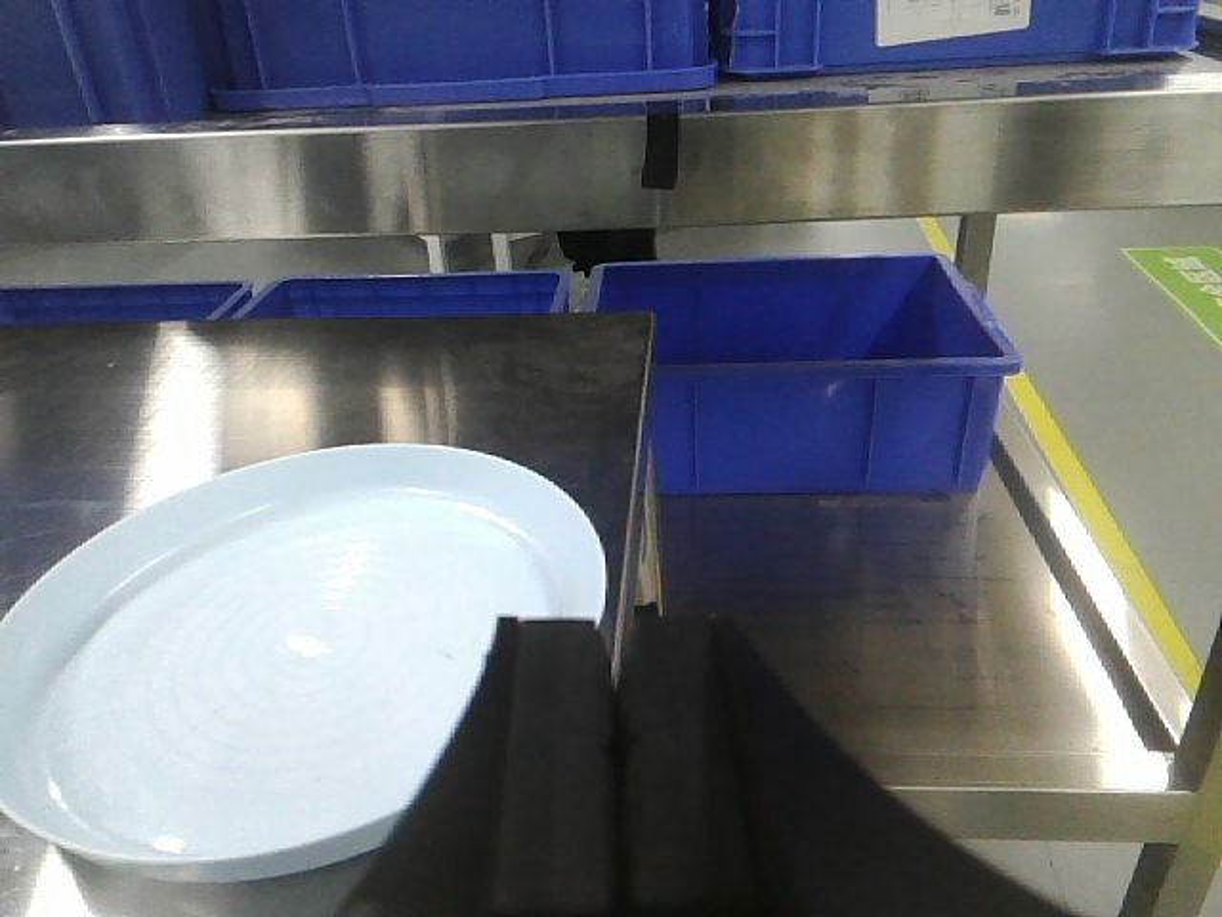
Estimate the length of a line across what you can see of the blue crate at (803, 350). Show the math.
Real span ≈ 29.7 cm
Edge pixels: (802, 258), (806, 491)
Apparent span = √((806 - 802)² + (491 - 258)²) = 233 px
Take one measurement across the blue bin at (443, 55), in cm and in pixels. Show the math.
Real span ≈ 33.3 cm
Edge pixels: (230, 55), (709, 55)
Apparent span = 709 - 230 = 479 px
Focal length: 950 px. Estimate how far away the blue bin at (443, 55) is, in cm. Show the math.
Distance = focal length × real span / apparent span = 950 × 33.3 / 479 = 66.0 cm
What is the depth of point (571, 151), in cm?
50.3
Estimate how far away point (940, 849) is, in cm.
7.4
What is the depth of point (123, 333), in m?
0.551
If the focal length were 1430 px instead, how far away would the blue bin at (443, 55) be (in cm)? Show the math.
Distance = focal length × real span / apparent span = 1430 × 33.3 / 479 = 99.4 cm
